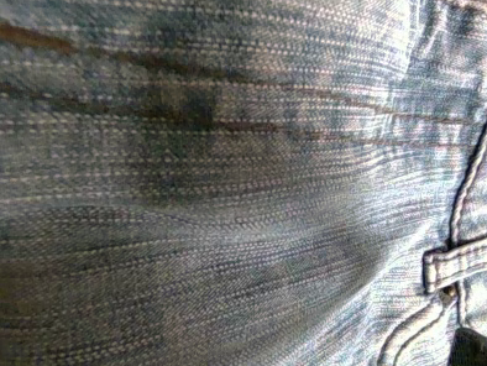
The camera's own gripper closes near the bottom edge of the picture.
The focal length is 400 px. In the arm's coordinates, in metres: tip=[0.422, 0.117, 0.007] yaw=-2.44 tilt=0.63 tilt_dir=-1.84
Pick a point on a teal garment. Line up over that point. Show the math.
Teal garment: pixel (215, 247)
Spot straight below the gripper: (217, 315)
Offset right in the image ≈ -0.011 m
Offset up in the image ≈ 0.026 m
Image right, in the arm's axes = (cos(yaw), sin(yaw)) = (cos(-2.44), sin(-2.44)) = (-0.764, -0.645)
Image up, in the arm's axes = (-sin(yaw), cos(yaw)) = (0.645, -0.764)
Move = offset right × image right + offset up × image up = -0.011 × (-0.764, -0.645) + 0.026 × (0.645, -0.764) = (0.025, -0.013) m
Goal = tip + move = (0.422, 0.117) + (0.025, -0.013) = (0.447, 0.104) m
Distance to move = √(0.025² + (-0.013)²) = 0.028 m
Lined up before the move (within 0.02 m)? 0.028 ≥ 0.02, so no
